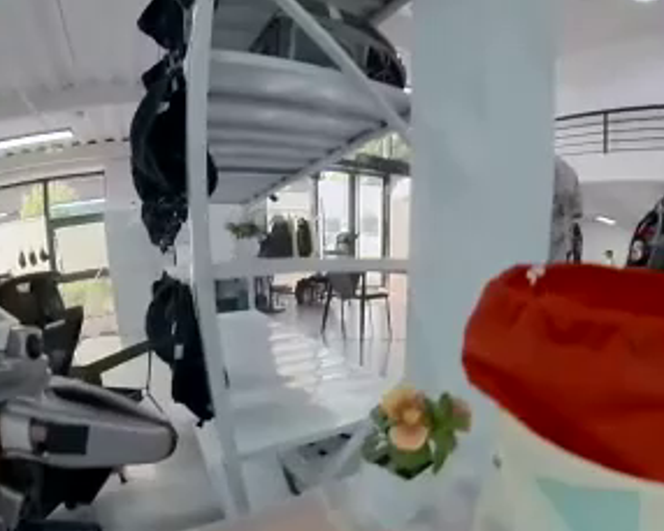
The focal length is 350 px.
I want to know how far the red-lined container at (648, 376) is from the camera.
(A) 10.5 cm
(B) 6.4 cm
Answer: A
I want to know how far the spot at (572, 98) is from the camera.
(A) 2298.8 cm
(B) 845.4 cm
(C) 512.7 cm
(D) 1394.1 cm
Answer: C
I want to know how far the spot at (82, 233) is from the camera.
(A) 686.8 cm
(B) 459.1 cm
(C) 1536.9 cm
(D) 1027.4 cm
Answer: B
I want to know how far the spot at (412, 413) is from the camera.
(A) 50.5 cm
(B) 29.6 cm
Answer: B
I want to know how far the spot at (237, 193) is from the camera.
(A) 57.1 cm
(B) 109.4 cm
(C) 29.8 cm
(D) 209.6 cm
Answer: D
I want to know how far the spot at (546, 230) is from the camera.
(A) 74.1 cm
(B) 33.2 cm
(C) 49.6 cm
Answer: A
